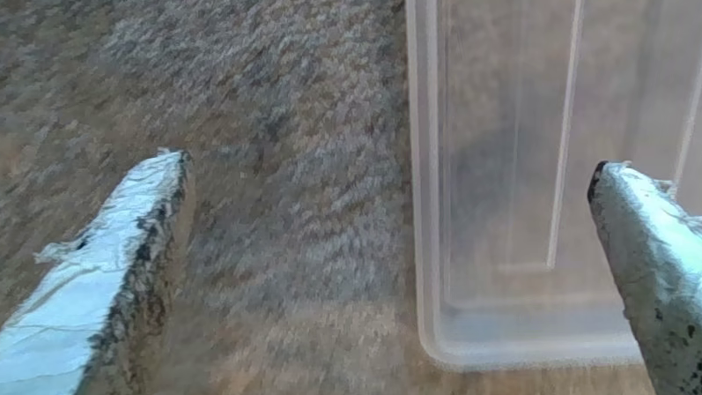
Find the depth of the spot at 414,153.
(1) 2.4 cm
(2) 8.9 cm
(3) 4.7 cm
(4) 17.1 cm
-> 4
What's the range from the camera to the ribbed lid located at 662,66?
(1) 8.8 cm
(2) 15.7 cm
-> 2
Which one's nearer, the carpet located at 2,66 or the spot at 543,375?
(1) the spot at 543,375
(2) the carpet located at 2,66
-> 2
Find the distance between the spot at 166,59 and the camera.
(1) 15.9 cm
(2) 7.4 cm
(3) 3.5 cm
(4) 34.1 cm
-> 1
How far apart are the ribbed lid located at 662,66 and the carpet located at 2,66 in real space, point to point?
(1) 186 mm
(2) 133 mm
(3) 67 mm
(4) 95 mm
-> 1
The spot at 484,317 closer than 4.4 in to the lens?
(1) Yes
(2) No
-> 2
